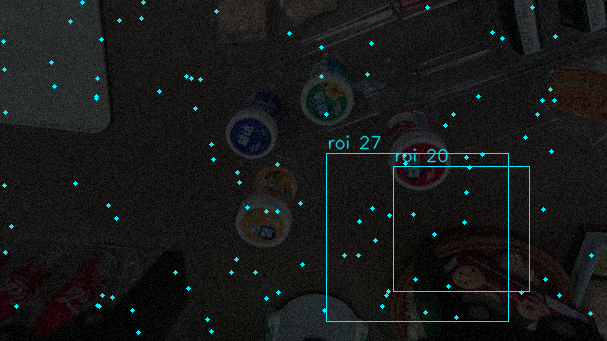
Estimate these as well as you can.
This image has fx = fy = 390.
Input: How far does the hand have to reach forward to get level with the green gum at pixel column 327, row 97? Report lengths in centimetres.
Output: Approximately 25.8 centimeters
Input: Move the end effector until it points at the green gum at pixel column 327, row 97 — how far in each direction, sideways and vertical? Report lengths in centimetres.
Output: 0.8 centimeters to the right, 4.4 centimeters up
